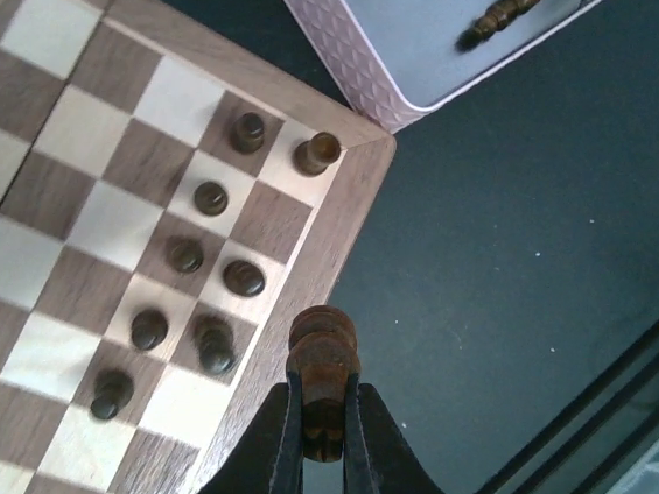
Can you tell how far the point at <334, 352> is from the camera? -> 10 centimeters
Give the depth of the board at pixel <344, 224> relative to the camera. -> 22 centimeters
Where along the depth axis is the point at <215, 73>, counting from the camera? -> 20 centimeters
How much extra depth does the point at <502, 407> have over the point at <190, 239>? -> 7 centimeters
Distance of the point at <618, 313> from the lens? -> 30 centimeters
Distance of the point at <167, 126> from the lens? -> 20 centimeters
